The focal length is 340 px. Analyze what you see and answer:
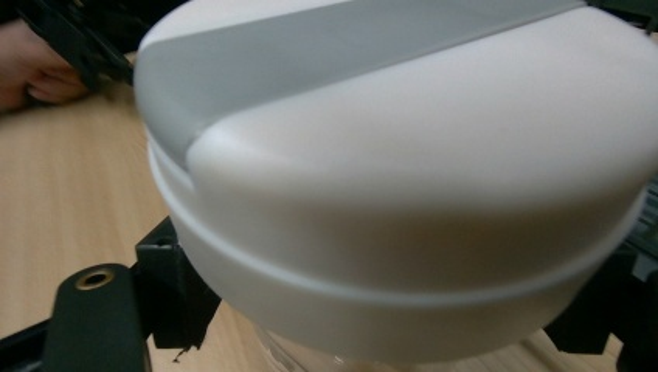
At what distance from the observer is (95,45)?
27.9cm

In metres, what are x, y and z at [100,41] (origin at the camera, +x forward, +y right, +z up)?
(0.279, -0.191, 0.121)

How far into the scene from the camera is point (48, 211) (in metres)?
0.236

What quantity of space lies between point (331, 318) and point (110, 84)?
416 mm

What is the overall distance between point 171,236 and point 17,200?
26.1 cm

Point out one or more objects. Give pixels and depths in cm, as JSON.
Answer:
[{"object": "container", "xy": [404, 179], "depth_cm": 4.1}]

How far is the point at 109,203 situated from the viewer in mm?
237

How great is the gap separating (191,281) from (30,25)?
1.031 ft

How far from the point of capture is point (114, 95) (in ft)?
1.146

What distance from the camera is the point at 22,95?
0.319m

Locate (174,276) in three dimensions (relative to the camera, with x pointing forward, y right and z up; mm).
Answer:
(72, -33, -20)

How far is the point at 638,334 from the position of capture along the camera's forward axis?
0.066m

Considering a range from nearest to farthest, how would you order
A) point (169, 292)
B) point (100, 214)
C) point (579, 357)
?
point (169, 292) → point (579, 357) → point (100, 214)

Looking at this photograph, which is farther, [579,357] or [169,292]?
[579,357]

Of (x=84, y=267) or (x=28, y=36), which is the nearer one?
(x=84, y=267)

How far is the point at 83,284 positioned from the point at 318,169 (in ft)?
0.184

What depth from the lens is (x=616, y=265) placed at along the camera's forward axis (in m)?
0.069

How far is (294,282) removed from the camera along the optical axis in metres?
0.050
